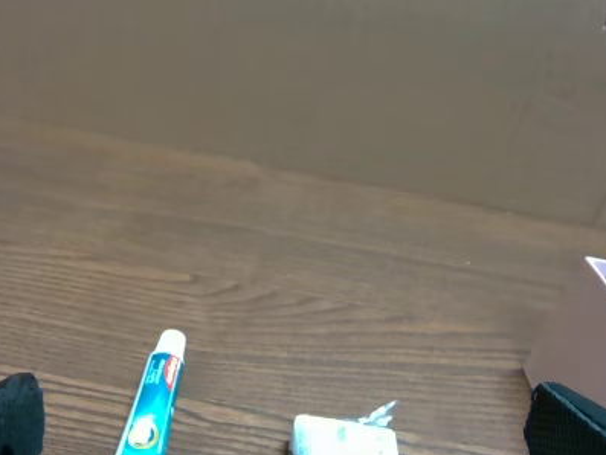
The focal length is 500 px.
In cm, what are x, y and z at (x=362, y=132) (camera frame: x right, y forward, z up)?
(7.0, 59.4, 11.4)

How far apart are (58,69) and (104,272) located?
0.32m

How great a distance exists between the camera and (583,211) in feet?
2.09

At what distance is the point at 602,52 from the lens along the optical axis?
0.54 metres

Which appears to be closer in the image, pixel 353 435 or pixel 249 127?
pixel 353 435

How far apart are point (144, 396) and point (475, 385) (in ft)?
0.75

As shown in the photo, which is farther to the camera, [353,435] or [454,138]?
[454,138]

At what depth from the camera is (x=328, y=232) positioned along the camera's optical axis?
0.50 meters

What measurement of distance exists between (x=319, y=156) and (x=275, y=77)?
0.360 feet

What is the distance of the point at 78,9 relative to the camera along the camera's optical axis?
21.13 inches

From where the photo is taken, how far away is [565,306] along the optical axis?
342 mm

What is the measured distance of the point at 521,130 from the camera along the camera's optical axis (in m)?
0.58

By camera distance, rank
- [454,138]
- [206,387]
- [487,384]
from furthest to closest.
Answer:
[454,138]
[487,384]
[206,387]

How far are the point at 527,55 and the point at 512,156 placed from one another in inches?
4.66

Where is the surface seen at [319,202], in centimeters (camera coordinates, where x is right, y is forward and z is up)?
(1.8, 55.9, 2.8)

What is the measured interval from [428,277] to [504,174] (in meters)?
0.23

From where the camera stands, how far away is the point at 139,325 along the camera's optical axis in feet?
1.12

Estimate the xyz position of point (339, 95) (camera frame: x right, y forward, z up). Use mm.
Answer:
(42, 572, 152)

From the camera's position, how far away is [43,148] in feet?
1.78

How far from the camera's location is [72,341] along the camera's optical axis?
1.037 feet

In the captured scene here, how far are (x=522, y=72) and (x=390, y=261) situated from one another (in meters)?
0.27

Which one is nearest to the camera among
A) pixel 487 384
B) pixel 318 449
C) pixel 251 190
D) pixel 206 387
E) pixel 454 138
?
pixel 318 449

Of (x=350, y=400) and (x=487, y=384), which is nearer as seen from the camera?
(x=350, y=400)
